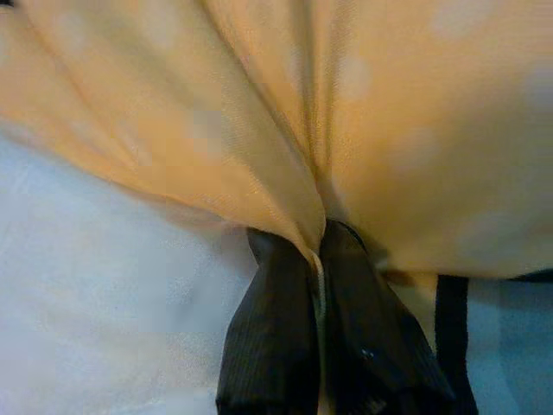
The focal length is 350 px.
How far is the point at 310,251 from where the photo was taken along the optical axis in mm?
72

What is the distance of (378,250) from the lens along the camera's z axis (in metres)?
0.09

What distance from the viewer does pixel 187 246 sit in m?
0.10

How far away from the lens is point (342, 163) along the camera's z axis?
81mm

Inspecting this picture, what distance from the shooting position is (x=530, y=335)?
8.3 cm

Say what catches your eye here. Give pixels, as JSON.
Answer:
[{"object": "white sheet", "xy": [96, 285]}, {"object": "yellow quilt", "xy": [346, 130]}]

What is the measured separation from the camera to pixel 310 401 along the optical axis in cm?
7.1
